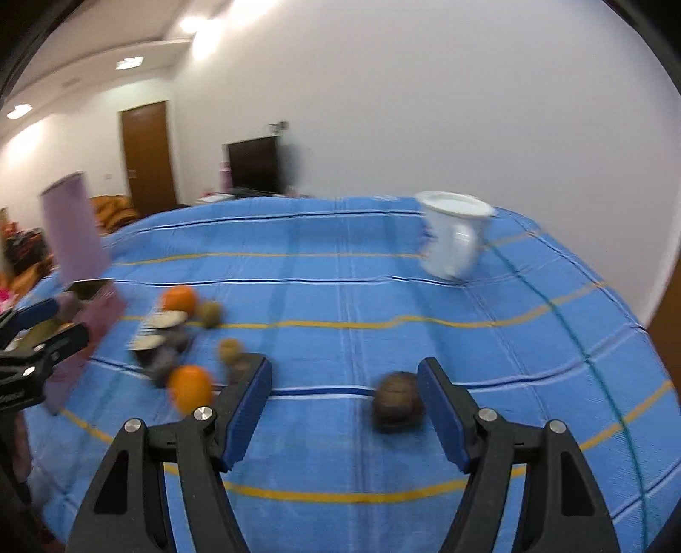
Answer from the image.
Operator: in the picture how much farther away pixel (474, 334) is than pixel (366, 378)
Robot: 1.5 inches
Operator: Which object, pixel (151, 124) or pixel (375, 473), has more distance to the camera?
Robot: Pixel (151, 124)
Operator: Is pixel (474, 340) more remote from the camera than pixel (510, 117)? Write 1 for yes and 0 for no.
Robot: 0
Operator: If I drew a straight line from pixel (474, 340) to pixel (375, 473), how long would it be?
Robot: 6.1 inches
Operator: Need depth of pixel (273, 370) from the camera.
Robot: 8.0 inches
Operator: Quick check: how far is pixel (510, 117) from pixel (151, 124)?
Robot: 185.3 inches
